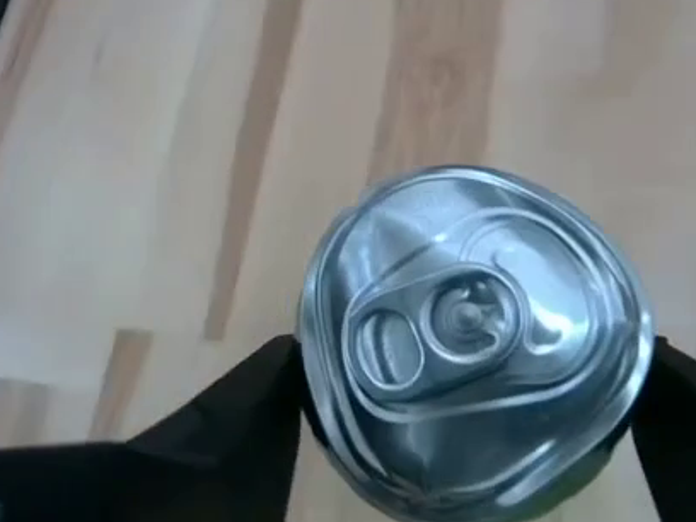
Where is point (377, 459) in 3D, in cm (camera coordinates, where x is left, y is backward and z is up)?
(-0.5, -8.6, -3.2)

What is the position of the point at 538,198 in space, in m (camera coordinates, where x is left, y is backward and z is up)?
(-0.033, -0.092, 0.011)

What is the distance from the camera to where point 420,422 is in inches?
3.35

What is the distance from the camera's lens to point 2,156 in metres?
0.251

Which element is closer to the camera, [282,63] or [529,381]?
[529,381]

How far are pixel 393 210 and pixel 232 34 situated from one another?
18.1 cm

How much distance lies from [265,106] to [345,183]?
50 millimetres

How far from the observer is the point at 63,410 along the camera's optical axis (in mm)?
216

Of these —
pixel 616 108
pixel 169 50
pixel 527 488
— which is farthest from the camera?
pixel 169 50

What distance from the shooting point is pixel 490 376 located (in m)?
0.083

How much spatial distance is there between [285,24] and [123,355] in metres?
0.150

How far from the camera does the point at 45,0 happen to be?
268mm

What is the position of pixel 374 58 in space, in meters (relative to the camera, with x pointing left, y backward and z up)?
(-0.011, -0.226, 0.083)

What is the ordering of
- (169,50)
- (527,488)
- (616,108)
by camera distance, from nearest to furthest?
(527,488) < (616,108) < (169,50)

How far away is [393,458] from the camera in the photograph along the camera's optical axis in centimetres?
8.6

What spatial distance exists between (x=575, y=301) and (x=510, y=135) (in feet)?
0.442

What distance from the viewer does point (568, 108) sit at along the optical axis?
20.2 centimetres

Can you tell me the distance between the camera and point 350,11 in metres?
0.234

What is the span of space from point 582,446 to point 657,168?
0.147m

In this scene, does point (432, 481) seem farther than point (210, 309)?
No

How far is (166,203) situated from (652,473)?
199 millimetres

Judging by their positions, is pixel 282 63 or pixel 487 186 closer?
pixel 487 186

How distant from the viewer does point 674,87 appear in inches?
7.69
